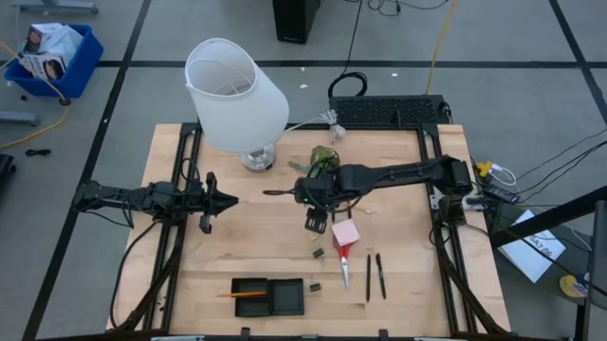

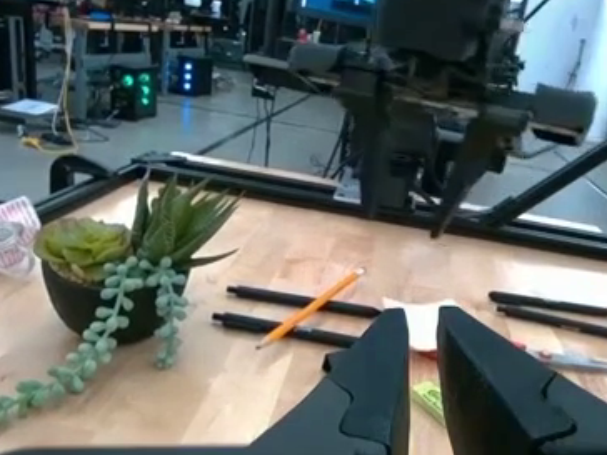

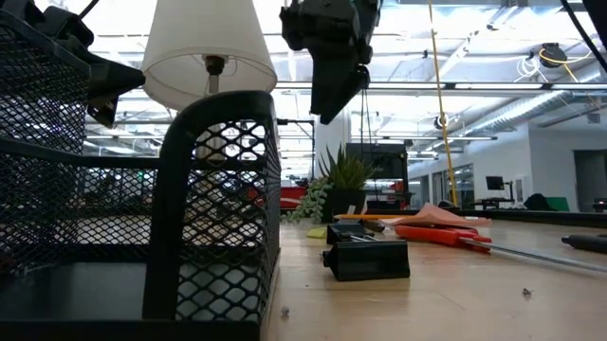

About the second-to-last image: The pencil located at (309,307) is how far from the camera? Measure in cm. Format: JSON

{"estimate_cm": 47.1}

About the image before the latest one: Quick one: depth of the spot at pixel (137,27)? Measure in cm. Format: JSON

{"estimate_cm": 394.0}

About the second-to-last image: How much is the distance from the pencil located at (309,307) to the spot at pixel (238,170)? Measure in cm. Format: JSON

{"estimate_cm": 40.1}

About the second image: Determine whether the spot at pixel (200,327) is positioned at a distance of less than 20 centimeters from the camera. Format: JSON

{"estimate": false}

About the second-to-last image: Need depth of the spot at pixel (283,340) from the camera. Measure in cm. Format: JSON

{"estimate_cm": 43.4}

